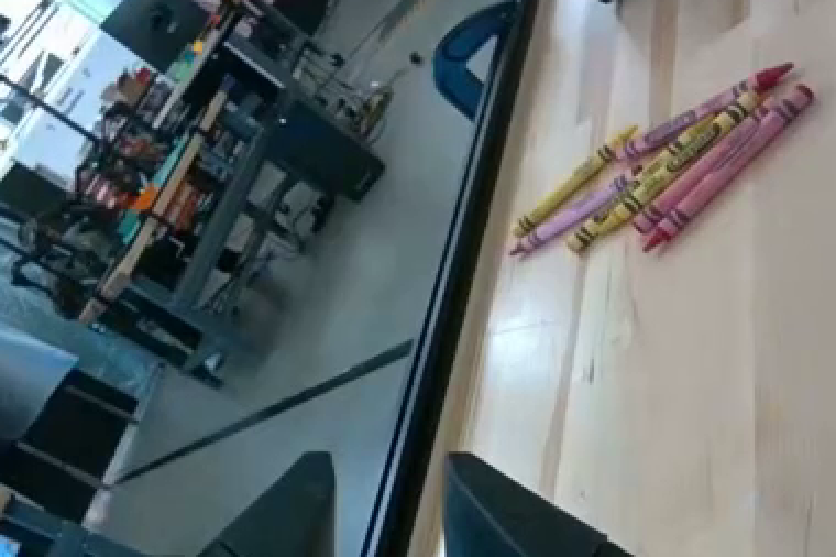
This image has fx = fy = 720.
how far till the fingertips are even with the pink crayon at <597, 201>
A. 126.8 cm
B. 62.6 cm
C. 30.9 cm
C.
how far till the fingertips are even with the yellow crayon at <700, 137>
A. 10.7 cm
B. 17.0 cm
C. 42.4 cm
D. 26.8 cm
D.
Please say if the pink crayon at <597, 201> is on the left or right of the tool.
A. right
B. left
A.
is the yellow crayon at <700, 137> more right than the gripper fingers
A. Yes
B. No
A.
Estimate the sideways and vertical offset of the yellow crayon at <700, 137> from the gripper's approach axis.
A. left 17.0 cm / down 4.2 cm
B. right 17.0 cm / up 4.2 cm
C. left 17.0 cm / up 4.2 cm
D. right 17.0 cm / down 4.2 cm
B.
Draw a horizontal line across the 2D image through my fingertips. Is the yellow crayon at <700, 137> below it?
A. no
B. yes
A.
